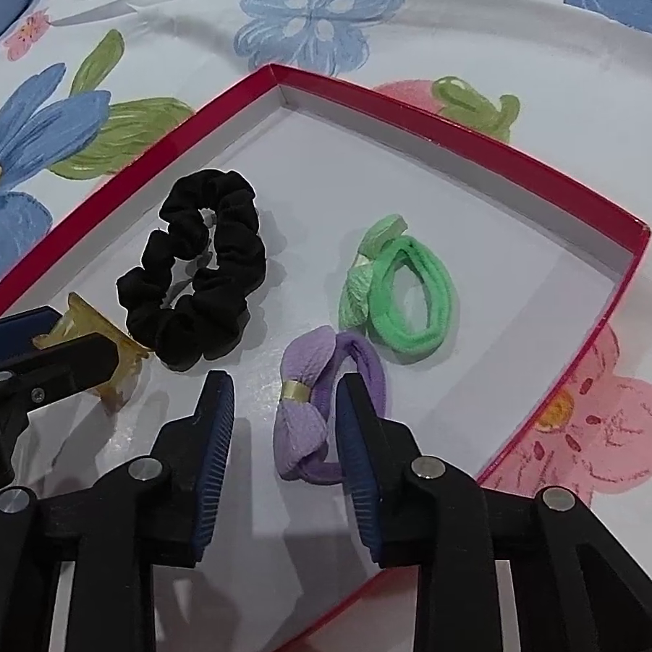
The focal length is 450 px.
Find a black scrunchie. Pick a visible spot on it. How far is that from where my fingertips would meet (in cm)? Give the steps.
Where the fingertips would meet: pixel (282, 392), depth: about 12.9 cm
Black scrunchie: pixel (203, 323), depth: about 16.7 cm
Forward = object depth - fingertip depth = 16.7 - 12.9 = 3.8 cm
Right of the fingertips: about -3.0 cm
Down from the fingertips: about -1.6 cm
Straight-line distance = sqrt(forward^2 + right^2 + down^2) = sqrt(3.8^2 + (-3.0)^2 + (-1.6)^2) = 5.1 cm
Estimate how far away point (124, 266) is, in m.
0.218
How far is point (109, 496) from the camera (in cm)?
7.0
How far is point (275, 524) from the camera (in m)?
0.127
